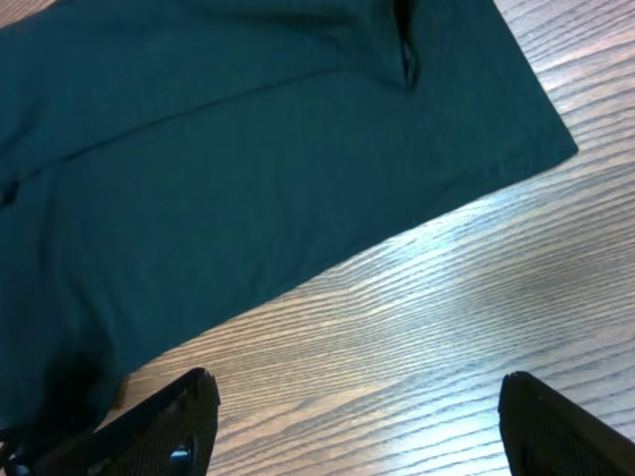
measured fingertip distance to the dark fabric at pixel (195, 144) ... 28.8 centimeters.
